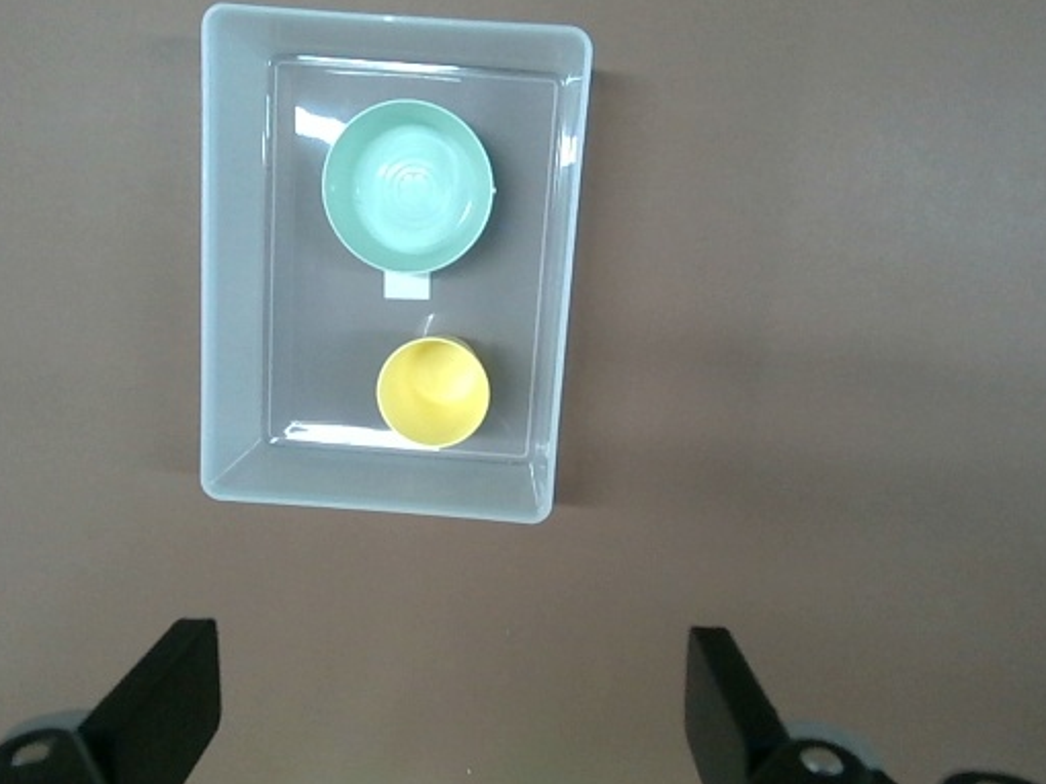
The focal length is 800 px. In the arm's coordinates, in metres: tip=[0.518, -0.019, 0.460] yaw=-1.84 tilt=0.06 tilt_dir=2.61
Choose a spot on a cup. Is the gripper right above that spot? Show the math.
Cup: at (431, 386)
Spot straight below the gripper: (501, 361)
Gap right in the picture ≈ -0.049 m
Gap up in the picture ≈ -0.009 m
Picture right, in the arm's axes = (cos(yaw), sin(yaw)) = (cos(-1.84), sin(-1.84)) = (-0.266, -0.964)
Picture up, in the arm's axes = (-sin(yaw), cos(yaw)) = (0.964, -0.266)
Move = gap right × picture right + gap up × picture up = -0.049 × (-0.266, -0.964) + (-0.009) × (0.964, -0.266) = (0.004, 0.050) m
New position = tip + move = (0.518, -0.019) + (0.004, 0.050) = (0.522, 0.031) m
Distance to move = √(0.004² + 0.050²) = 0.050 m
Lined up (within 0.02 m)? 0.050 ≥ 0.02, so no
